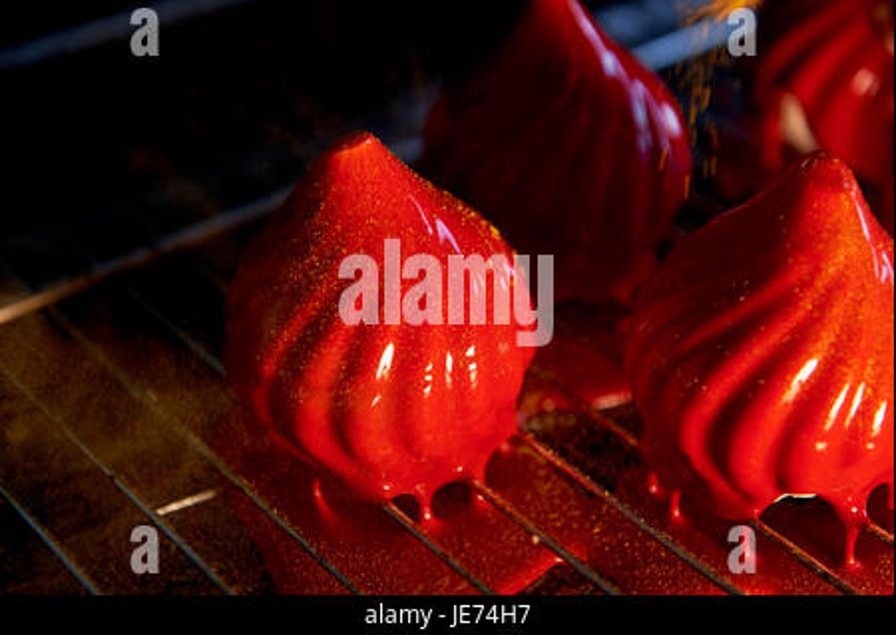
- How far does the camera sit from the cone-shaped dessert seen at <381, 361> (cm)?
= 38.7
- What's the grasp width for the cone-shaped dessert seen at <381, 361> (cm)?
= 7.0
